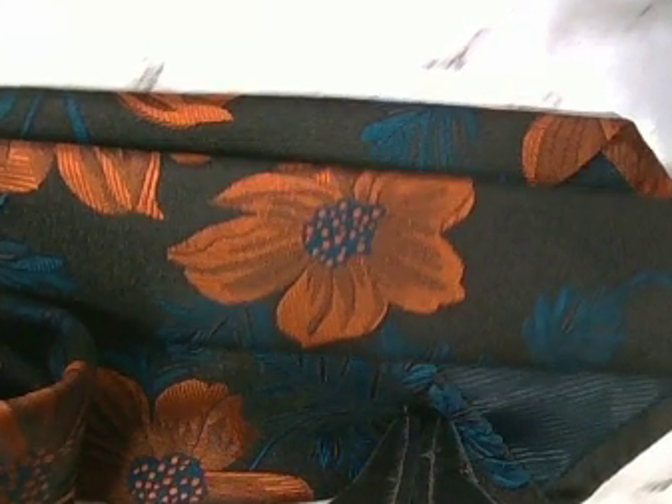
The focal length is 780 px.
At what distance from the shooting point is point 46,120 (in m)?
0.130

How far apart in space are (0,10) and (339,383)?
0.077 meters

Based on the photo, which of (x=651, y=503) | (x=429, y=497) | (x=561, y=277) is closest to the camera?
(x=429, y=497)

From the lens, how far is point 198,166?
12.7 cm

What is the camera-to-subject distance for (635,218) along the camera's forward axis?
0.402ft

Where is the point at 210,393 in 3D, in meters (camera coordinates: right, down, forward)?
(-0.021, 0.025, 0.137)

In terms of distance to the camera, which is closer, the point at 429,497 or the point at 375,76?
the point at 429,497

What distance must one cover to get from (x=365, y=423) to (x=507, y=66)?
0.218 feet

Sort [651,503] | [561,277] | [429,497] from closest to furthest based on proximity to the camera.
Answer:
[429,497], [561,277], [651,503]

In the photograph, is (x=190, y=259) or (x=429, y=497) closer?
(x=429, y=497)

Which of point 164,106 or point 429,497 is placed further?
point 164,106

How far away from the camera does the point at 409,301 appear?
0.128 metres

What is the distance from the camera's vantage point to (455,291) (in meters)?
0.127

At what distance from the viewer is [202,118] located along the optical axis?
130 mm

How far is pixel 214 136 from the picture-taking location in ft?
0.426

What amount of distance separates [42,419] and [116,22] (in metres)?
0.060

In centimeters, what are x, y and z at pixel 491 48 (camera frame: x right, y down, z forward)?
(2.6, -3.3, 13.0)

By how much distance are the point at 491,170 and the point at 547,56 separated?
2.1cm

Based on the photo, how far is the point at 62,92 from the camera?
0.131 meters

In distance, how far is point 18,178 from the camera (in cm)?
12.8

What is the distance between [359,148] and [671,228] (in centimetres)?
5.2

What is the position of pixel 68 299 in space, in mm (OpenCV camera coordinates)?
(-43, 8, 134)

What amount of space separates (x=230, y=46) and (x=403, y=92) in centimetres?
2.8
